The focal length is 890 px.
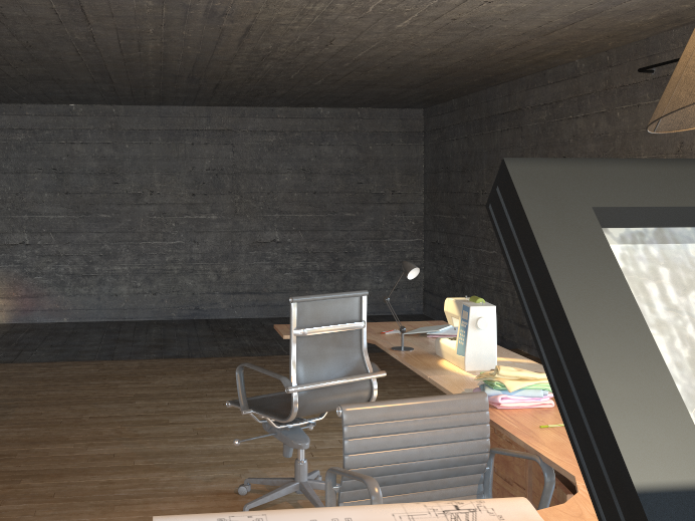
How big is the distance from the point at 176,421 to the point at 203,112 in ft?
18.7

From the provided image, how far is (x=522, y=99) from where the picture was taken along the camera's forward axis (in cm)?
818

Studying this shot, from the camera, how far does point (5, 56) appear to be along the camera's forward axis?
6.60m

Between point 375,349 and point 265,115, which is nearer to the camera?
point 375,349

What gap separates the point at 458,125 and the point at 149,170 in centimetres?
370

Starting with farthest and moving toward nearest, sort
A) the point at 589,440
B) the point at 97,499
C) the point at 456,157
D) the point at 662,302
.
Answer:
1. the point at 662,302
2. the point at 456,157
3. the point at 97,499
4. the point at 589,440

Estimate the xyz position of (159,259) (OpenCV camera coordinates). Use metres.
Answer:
(-2.28, -0.01, 10.62)

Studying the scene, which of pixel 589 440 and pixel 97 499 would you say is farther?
pixel 97 499

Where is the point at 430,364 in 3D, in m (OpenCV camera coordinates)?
(0.34, 0.44, 3.78)

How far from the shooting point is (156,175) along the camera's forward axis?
10.5m

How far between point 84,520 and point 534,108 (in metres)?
5.49

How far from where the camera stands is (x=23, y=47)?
6194mm

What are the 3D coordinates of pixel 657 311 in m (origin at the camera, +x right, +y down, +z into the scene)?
(6.17, 1.00, 18.29)

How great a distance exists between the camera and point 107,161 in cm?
1041

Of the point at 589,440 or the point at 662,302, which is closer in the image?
the point at 589,440

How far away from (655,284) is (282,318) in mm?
10482

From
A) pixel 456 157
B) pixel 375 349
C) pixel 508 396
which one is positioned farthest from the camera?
pixel 456 157

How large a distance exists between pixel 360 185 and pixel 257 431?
19.6 ft

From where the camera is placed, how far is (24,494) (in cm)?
427

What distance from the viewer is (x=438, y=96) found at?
977 cm

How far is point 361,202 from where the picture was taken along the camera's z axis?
36.4 feet

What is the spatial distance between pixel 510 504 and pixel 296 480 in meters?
2.21

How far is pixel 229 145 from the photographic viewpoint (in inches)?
421
